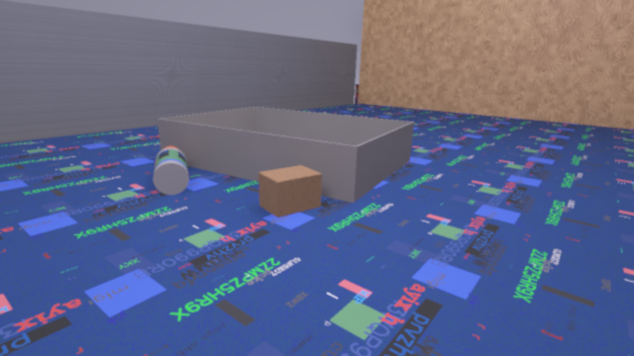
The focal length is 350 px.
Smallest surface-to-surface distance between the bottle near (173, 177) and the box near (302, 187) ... 10.4 cm
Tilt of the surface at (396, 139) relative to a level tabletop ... 90°
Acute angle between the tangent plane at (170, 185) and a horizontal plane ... 90°
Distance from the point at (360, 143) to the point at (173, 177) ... 37.0 cm
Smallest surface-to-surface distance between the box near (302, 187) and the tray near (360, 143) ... 1.8 cm
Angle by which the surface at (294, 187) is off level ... 90°
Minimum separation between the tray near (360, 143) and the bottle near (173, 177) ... 0.9 cm
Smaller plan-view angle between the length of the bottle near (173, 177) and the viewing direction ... 22°
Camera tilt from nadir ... 73°
